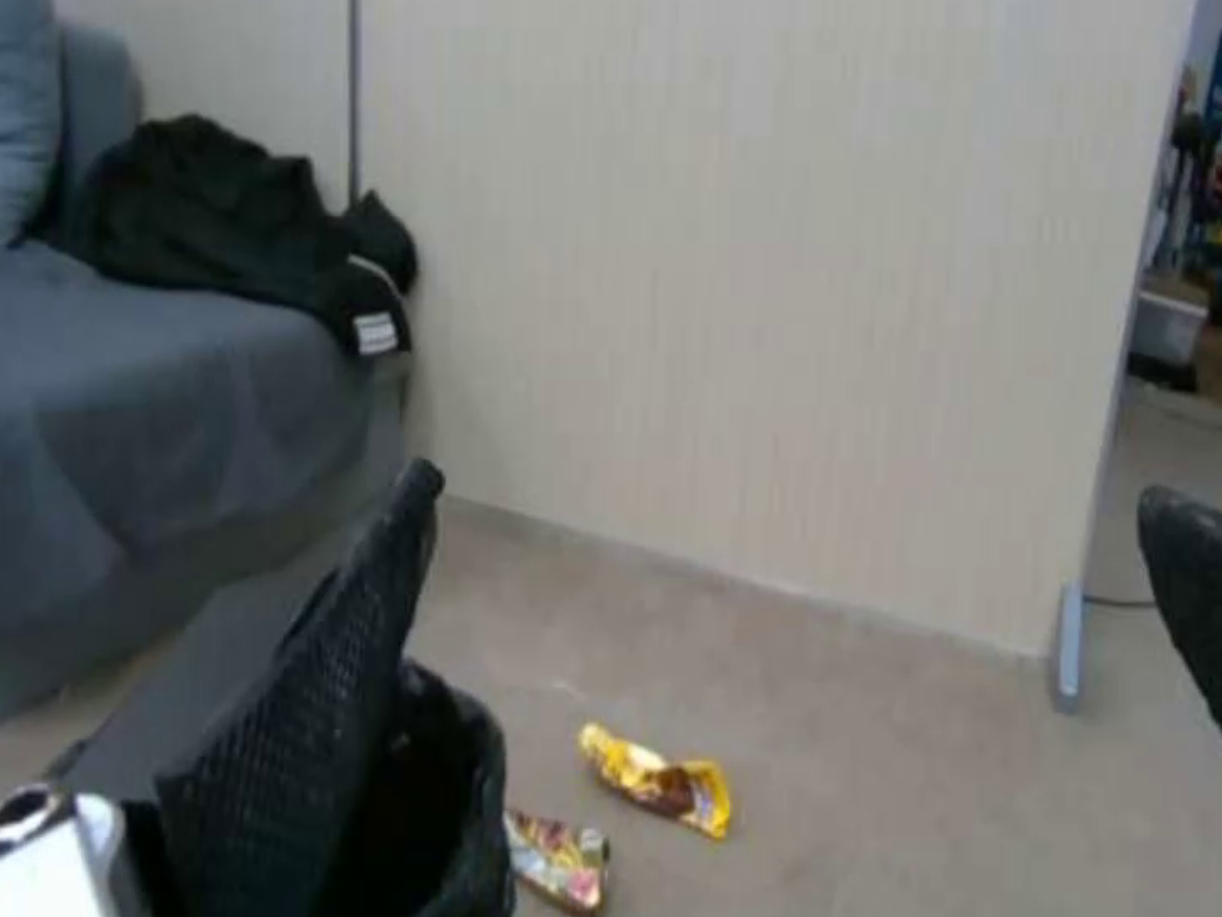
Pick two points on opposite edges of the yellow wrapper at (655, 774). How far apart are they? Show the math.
Actual size ≈ 18.3 cm
Edges: (578, 740), (731, 808)
Size in pixels = √((731 - 578)² + (808 - 740)²) = 167 px
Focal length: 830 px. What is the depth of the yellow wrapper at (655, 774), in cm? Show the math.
Distance from the camera = focal length × actual size / size in pixels = 830 × 18.3 / 167 = 91.0 cm
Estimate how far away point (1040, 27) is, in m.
1.192
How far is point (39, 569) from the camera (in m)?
0.819
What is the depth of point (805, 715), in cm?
114.1
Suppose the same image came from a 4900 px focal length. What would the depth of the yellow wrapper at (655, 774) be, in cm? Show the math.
Distance from the camera = focal length × actual size / size in pixels = 4900 × 18.3 / 167 = 536.9 cm
